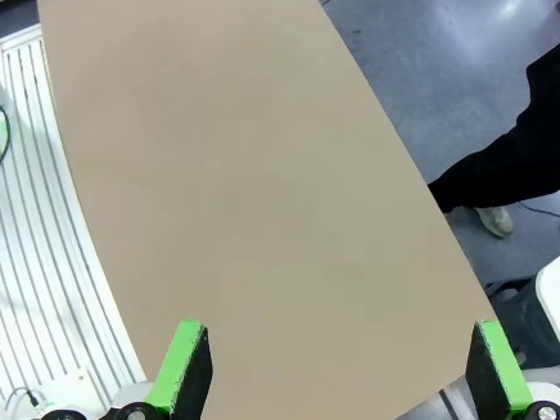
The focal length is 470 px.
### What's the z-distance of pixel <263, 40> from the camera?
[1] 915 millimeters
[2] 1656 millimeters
1

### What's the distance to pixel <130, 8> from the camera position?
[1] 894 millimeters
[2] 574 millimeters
1

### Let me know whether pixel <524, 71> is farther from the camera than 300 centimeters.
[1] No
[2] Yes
1

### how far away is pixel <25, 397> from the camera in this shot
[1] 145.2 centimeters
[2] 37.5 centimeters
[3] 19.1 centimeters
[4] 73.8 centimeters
4

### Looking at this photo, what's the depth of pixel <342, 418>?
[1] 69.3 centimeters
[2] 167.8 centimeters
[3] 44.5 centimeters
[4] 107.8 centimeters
1

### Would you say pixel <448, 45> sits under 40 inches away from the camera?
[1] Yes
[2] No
2

